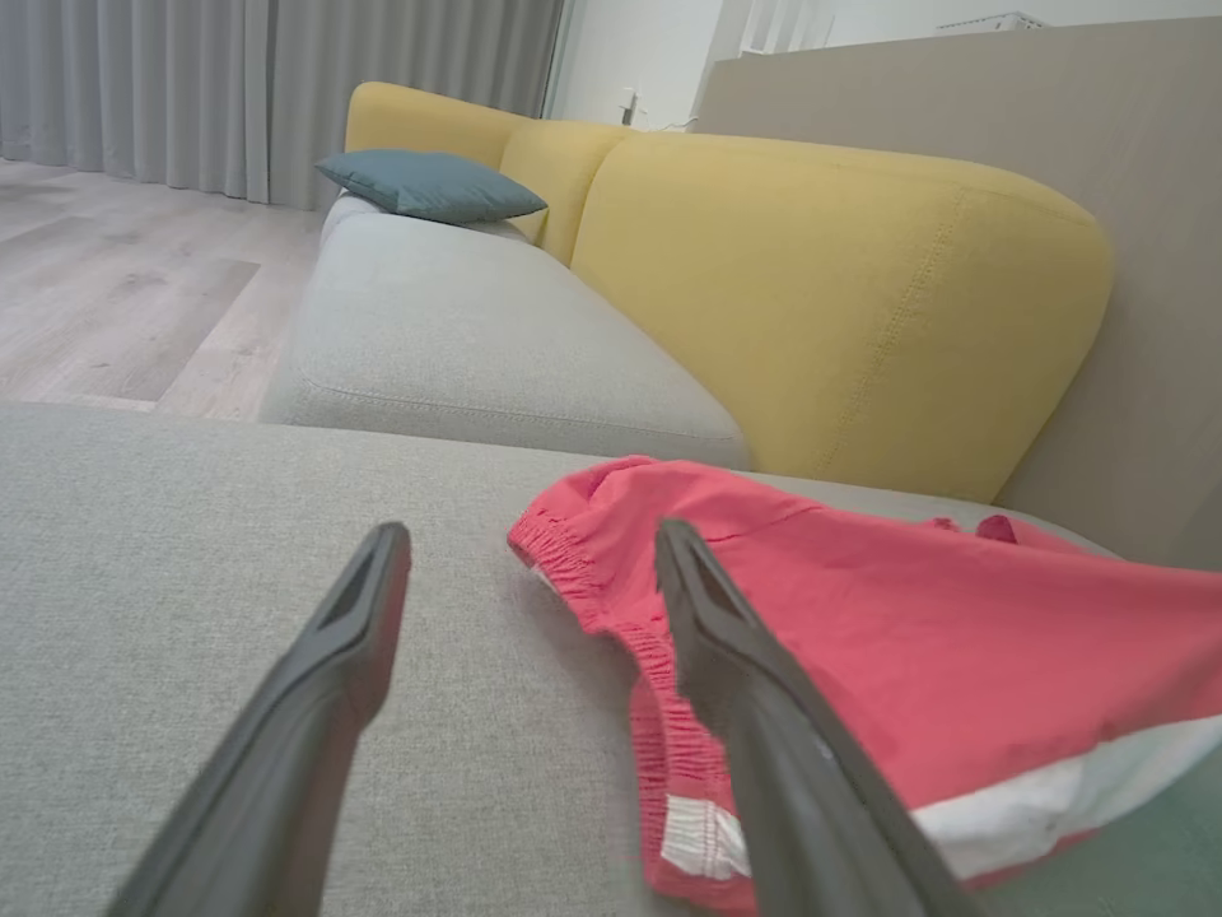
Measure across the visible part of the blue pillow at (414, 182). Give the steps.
True size ≈ 65.5 cm
Edges: (317, 166), (545, 204)
Size in pixels = √((545 - 317)² + (204 - 166)²) = 231 px
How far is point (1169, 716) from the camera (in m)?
0.227
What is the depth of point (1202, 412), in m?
0.612
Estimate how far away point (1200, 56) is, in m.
0.619
